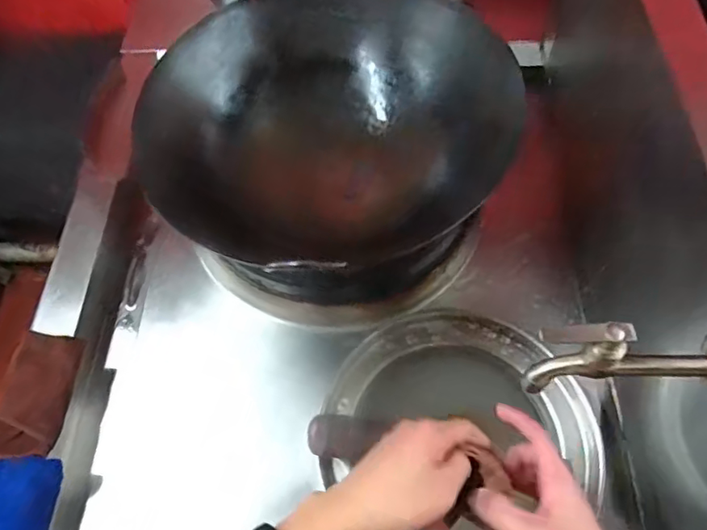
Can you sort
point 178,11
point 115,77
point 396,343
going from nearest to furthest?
point 396,343, point 115,77, point 178,11

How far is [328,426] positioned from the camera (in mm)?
597

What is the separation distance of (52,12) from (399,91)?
1069mm

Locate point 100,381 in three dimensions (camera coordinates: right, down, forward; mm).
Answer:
(-362, 167, 771)

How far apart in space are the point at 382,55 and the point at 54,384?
24.67 inches

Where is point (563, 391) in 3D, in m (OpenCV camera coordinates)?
(0.252, 0.151, 0.664)

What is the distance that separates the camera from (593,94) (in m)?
0.885

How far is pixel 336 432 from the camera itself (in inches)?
23.34

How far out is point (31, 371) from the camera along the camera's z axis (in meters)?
0.670

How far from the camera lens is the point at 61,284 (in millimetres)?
750

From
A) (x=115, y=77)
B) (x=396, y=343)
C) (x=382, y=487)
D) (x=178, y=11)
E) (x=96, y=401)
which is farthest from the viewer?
(x=178, y=11)

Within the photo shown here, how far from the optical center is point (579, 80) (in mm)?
901

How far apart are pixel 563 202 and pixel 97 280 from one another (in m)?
0.749

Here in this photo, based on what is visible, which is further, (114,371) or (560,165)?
(560,165)

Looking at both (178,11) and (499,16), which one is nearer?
(499,16)

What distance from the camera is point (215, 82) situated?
75.6 centimetres

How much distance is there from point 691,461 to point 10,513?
0.735m

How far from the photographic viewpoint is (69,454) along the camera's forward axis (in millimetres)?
721

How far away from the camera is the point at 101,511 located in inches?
27.47

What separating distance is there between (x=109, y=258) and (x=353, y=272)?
0.366 meters

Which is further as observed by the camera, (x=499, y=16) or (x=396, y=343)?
(x=499, y=16)

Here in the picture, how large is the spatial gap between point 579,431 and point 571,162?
477mm

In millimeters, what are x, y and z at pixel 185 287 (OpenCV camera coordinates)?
(-250, 33, 801)
